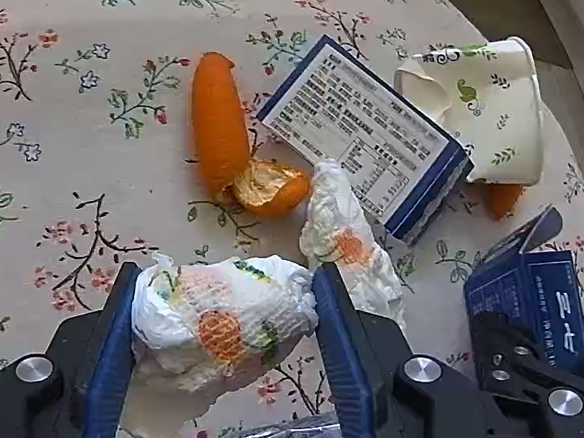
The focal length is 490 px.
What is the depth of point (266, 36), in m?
0.282
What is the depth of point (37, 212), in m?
0.213
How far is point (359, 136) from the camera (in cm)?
23.8
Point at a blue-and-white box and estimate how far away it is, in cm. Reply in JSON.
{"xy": [332, 108], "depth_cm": 24.2}
